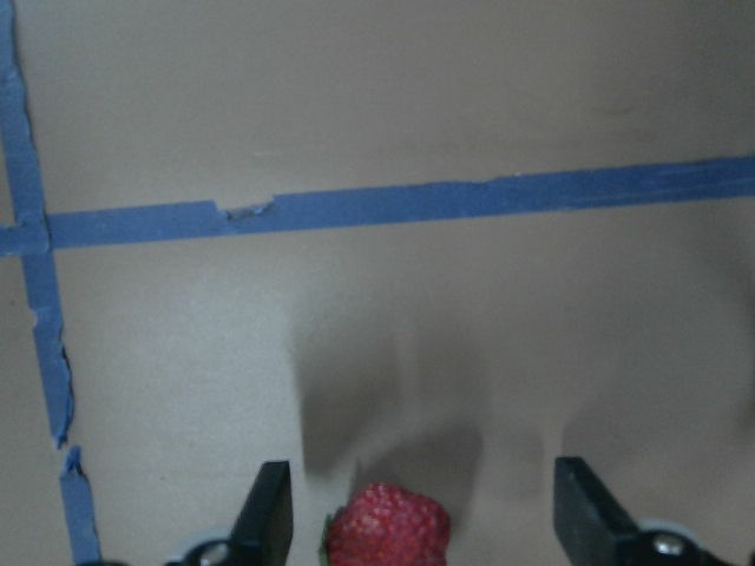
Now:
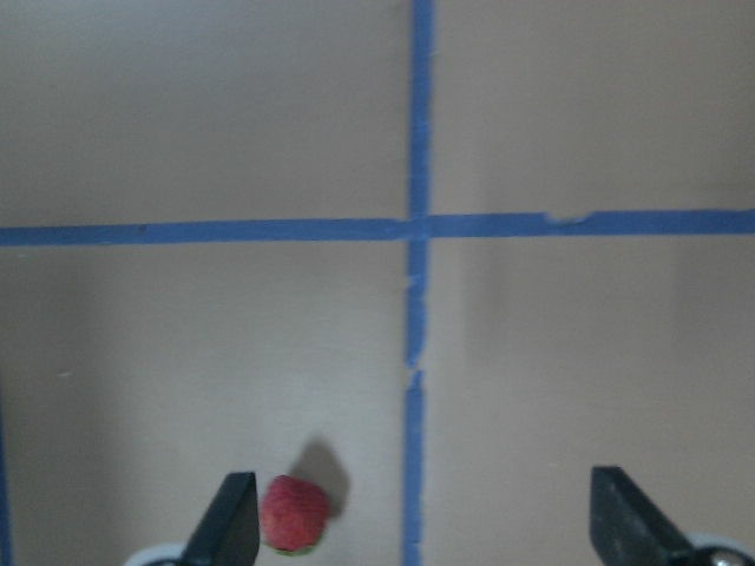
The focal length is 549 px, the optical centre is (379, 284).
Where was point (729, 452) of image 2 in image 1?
[505, 522]
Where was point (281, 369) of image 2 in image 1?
out of view
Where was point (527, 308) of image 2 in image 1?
[206, 344]
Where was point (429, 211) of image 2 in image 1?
[43, 210]
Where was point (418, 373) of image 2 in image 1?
[72, 451]
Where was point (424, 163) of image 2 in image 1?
[24, 136]
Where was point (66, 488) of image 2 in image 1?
out of view
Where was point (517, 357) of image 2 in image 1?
[203, 416]
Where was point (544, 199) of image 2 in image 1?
[204, 180]
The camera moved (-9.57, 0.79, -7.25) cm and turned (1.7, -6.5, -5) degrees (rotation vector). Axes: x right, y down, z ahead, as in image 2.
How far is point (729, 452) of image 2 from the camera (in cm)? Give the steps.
Same point in image 1: (505, 522)
Lens distortion: small
Corrected for the turn = (505, 522) rotated by (-1.7, 6.5, 5) degrees = (552, 563)
Parallax in x = 552 - 729 = -177 px
Pixels from centre = 552 - 379 = 173 px
Depth = (focal length * move right - pixels from centre * move ahead) / parallax = (549 * (-9.57) - 173 * (-7.25)) / (-177) = (-5253.93 - (-1254.25)) / (-177) = -3999.68 / (-177) = 22.6 cm
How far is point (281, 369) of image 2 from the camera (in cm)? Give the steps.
Same point in image 1: out of view, so can't triangulate
Depth by eye ~ 26.1 cm
